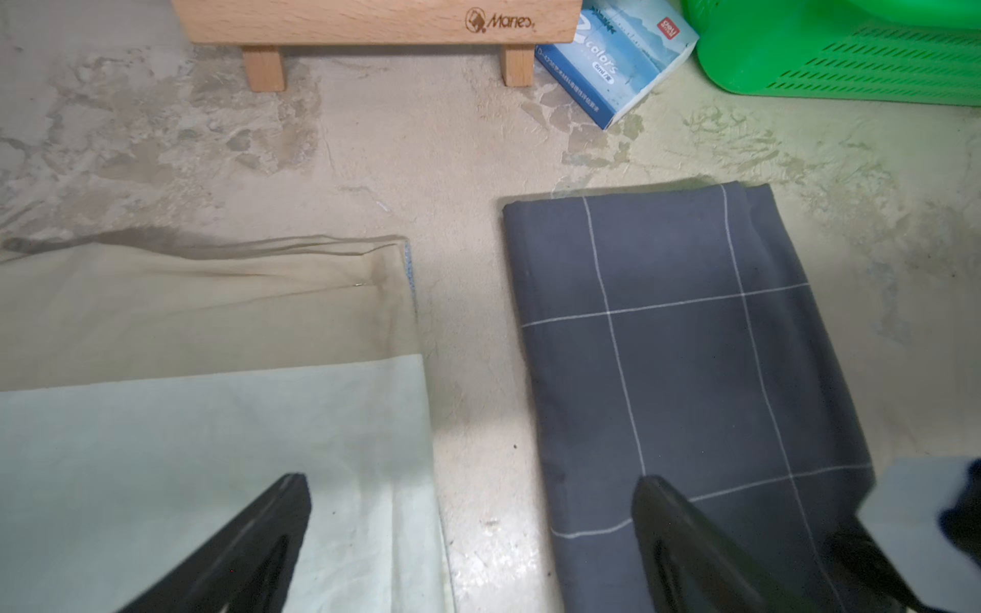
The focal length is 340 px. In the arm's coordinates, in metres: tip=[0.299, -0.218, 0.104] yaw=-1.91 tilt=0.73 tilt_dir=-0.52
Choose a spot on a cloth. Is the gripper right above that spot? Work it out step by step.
Cloth: at (690, 384)
Spot straight below the gripper: (449, 444)
Gap right in the picture ≈ 0.141 m
Gap up in the picture ≈ 0.027 m
Picture right, in the arm's axes = (cos(yaw), sin(yaw)) = (cos(-1.91), sin(-1.91)) = (-0.333, -0.943)
Picture up, in the arm's axes = (-sin(yaw), cos(yaw)) = (0.943, -0.333)
Move = gap right × picture right + gap up × picture up = 0.141 × (-0.333, -0.943) + 0.027 × (0.943, -0.333) = (-0.021, -0.142) m
Goal = tip + move = (0.299, -0.218) + (-0.021, -0.142) = (0.278, -0.360) m
Distance to move = √((-0.021)² + (-0.142)²) = 0.144 m
Lined up (within 0.02 m)? 0.144 ≥ 0.02, so no
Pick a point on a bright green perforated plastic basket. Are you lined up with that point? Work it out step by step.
Bright green perforated plastic basket: at (873, 49)
Spot straight below the gripper: (449, 444)
Gap right in the picture ≈ 0.262 m
Gap up in the picture ≈ 0.219 m
Picture right, in the arm's axes = (cos(yaw), sin(yaw)) = (cos(-1.91), sin(-1.91)) = (-0.333, -0.943)
Picture up, in the arm's axes = (-sin(yaw), cos(yaw)) = (0.943, -0.333)
Move = gap right × picture right + gap up × picture up = 0.262 × (-0.333, -0.943) + 0.219 × (0.943, -0.333) = (0.119, -0.320) m
Goal = tip + move = (0.299, -0.218) + (0.119, -0.320) = (0.418, -0.538) m
Distance to move = √(0.119² + (-0.320)²) = 0.341 m
Lined up (within 0.02 m)? 0.341 ≥ 0.02, so no
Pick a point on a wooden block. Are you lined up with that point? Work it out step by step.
Wooden block: at (263, 58)
Spot straight below the gripper: (449, 444)
Gap right in the picture ≈ -0.106 m
Gap up in the picture ≈ 0.193 m
Picture right, in the arm's axes = (cos(yaw), sin(yaw)) = (cos(-1.91), sin(-1.91)) = (-0.333, -0.943)
Picture up, in the arm's axes = (-sin(yaw), cos(yaw)) = (0.943, -0.333)
Move = gap right × picture right + gap up × picture up = -0.106 × (-0.333, -0.943) + 0.193 × (0.943, -0.333) = (0.217, 0.036) m
Goal = tip + move = (0.299, -0.218) + (0.217, 0.036) = (0.516, -0.182) m
Distance to move = √(0.217² + 0.036²) = 0.220 m
Lined up (within 0.02 m)? 0.220 ≥ 0.02, so no
